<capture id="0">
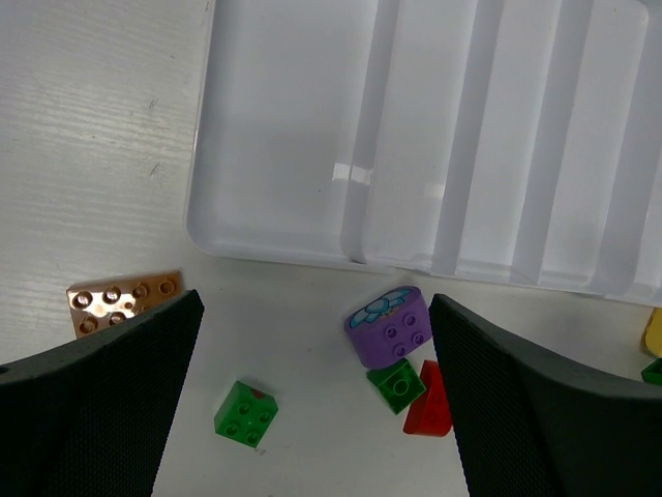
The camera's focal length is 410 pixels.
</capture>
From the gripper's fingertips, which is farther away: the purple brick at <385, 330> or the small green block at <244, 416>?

the small green block

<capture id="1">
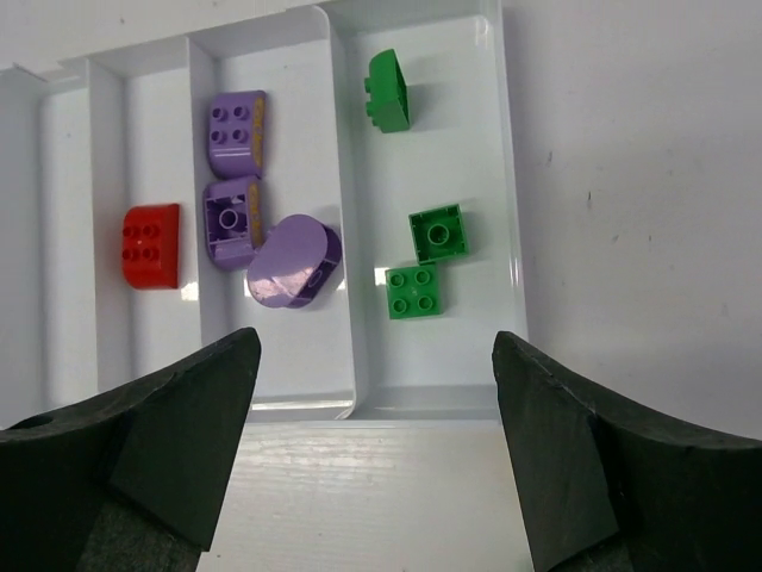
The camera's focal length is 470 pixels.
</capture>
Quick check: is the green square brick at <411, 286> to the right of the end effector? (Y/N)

Y

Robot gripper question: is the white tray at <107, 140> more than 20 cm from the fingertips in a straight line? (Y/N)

Y

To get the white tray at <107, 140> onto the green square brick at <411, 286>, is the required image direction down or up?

down

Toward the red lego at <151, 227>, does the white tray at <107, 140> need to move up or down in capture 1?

down

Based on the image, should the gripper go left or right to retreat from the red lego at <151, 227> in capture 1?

right

